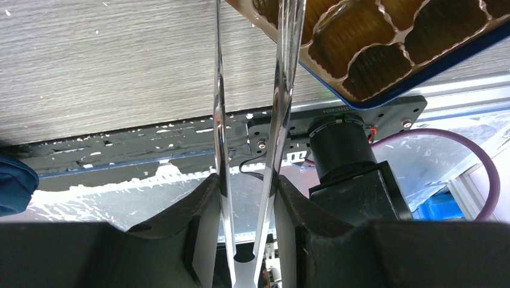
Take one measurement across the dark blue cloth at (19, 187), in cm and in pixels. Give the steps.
True span: about 5.6 cm
Opposite edges: (19, 161), (19, 212)
Apparent span = 212 - 161 = 51 px
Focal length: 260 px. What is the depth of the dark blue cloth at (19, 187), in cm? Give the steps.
Depth = focal length * true span / apparent span = 260 * 5.6 / 51 = 28.5 cm
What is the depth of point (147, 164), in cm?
33.1
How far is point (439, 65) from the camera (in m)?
0.176
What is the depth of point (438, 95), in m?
0.290
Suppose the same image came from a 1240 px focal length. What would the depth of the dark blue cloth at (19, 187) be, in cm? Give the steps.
Depth = focal length * true span / apparent span = 1240 * 5.6 / 51 = 136.2 cm
